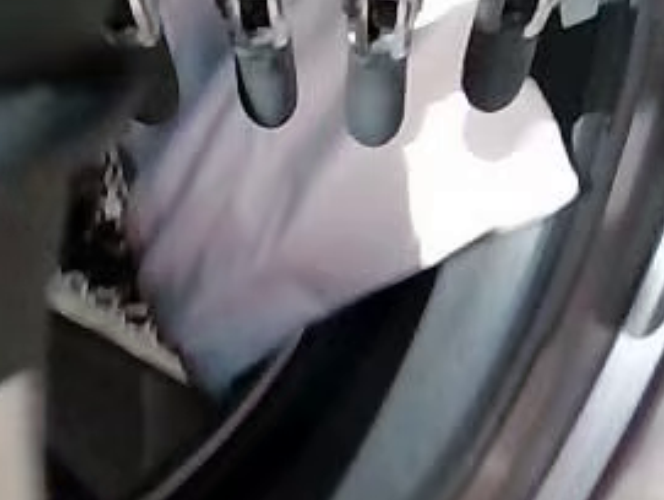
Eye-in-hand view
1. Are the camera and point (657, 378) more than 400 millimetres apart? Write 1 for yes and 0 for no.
0
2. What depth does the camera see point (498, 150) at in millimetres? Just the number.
236
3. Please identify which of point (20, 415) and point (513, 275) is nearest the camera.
point (20, 415)
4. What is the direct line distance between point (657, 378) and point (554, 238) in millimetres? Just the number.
91
